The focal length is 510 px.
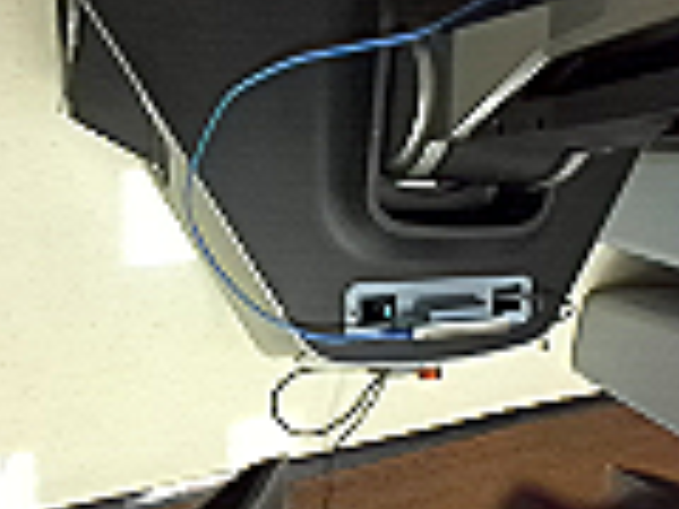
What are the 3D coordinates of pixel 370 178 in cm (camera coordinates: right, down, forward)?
(2.6, -6.4, 43.0)

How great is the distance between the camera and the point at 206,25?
0.401 m

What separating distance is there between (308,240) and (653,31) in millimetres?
288

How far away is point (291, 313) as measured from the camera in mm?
445

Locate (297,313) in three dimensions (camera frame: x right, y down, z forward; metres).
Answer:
(-0.036, 0.052, 0.447)

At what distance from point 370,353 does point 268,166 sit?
19.3 centimetres

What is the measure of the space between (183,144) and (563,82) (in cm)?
27.4

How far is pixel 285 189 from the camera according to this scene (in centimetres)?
43.4

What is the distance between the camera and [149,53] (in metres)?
0.391

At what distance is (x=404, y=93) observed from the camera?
1.307 ft

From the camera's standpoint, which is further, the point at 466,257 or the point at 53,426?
the point at 53,426

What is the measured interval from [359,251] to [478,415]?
2.419 feet

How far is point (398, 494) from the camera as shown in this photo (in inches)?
39.25

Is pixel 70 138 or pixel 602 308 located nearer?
pixel 70 138

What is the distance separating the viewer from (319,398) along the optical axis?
0.889m

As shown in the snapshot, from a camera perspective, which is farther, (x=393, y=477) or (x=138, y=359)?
(x=393, y=477)

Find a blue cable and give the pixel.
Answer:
[195, 217]

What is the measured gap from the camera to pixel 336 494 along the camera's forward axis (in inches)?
37.33

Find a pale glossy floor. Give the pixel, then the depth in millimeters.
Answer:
(8, 279), 691 millimeters
